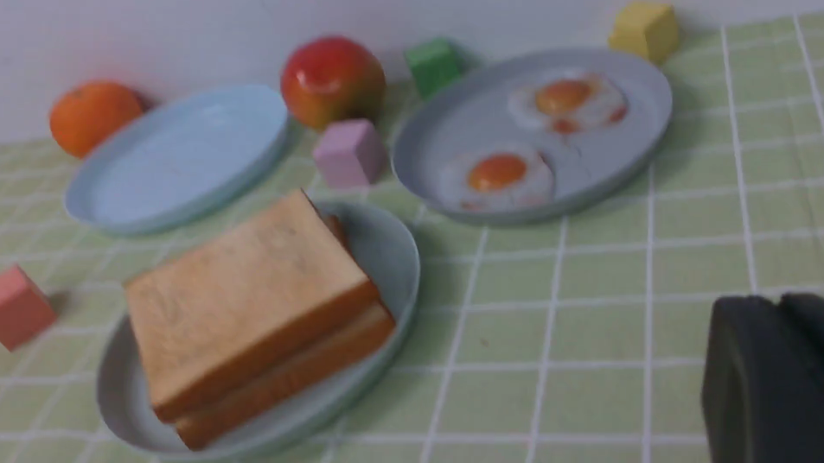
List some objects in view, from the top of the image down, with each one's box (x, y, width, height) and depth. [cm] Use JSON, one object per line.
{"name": "yellow cube", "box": [608, 1, 71, 63], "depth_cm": 54.3}
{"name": "red apple", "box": [280, 36, 106, 94], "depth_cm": 56.7}
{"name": "green cube", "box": [405, 38, 56, 61], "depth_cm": 60.3}
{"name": "gray plate", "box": [392, 48, 280, 176], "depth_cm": 57.1}
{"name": "fried egg", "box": [508, 69, 120, 66], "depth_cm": 53.7}
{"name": "orange fruit", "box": [49, 81, 94, 78], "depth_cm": 68.7}
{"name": "light blue plate", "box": [64, 85, 225, 150], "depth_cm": 65.8}
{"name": "pink cube", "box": [313, 119, 74, 69], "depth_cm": 52.6}
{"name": "fried egg", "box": [438, 143, 116, 69], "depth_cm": 48.8}
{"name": "gray plate", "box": [96, 202, 324, 258], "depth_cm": 47.2}

